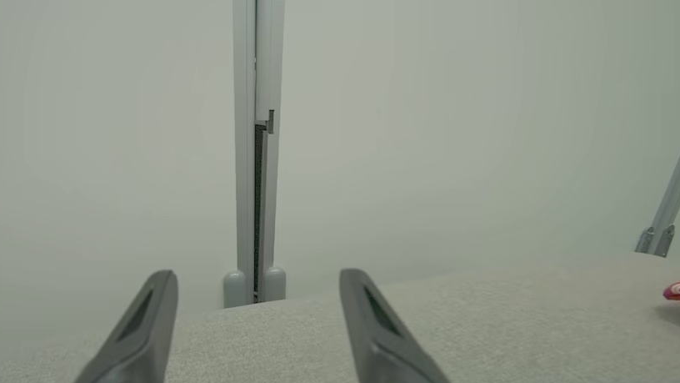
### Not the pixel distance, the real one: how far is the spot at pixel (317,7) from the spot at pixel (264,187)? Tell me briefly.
About 0.27 metres apart.

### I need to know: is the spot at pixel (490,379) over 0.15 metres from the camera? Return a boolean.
true

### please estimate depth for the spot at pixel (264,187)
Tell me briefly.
0.66 metres from the camera.

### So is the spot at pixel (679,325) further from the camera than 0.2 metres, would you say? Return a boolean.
true

